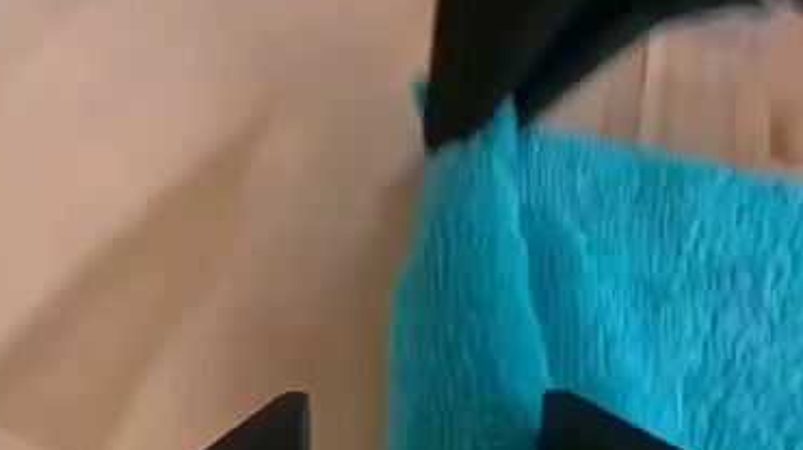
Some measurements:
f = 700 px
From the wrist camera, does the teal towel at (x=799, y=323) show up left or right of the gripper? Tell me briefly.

Right, as far as I can tell.

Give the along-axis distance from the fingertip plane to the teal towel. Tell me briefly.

Roughly 6cm.

